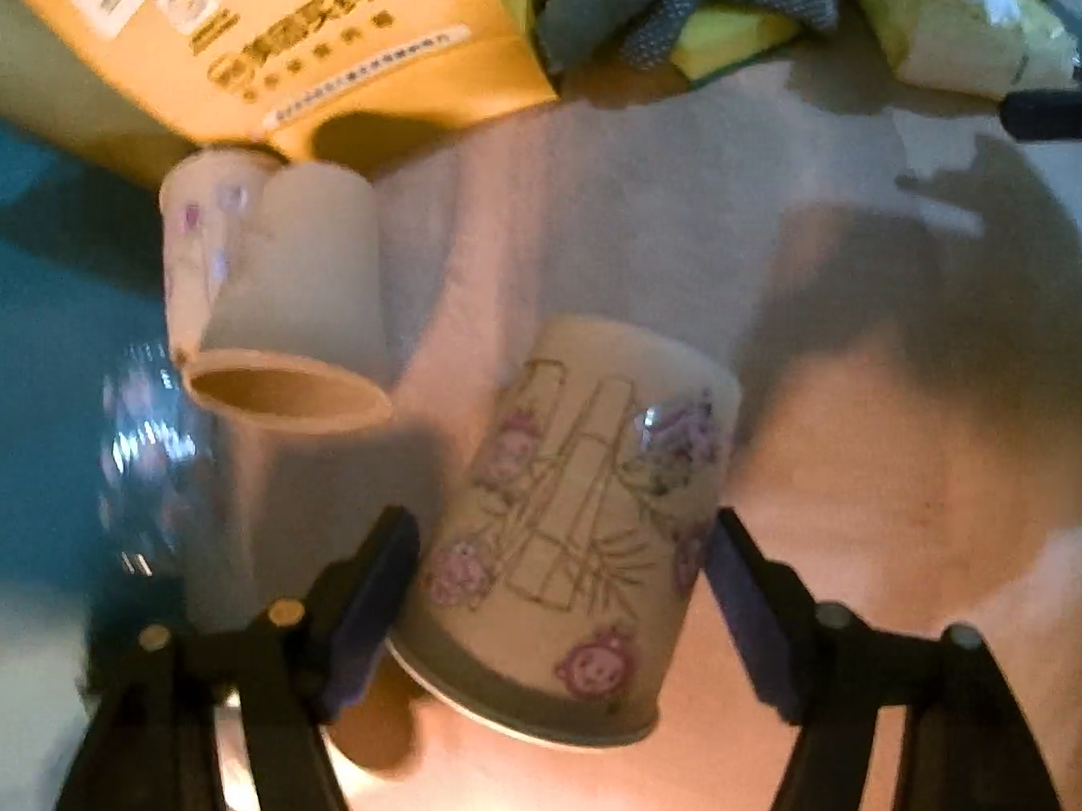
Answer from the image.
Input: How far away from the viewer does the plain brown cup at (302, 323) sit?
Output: 13 cm or so.
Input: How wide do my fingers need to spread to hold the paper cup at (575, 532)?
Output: Looks like 5 cm.
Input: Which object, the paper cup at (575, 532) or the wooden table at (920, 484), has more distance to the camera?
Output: The wooden table is deeper.
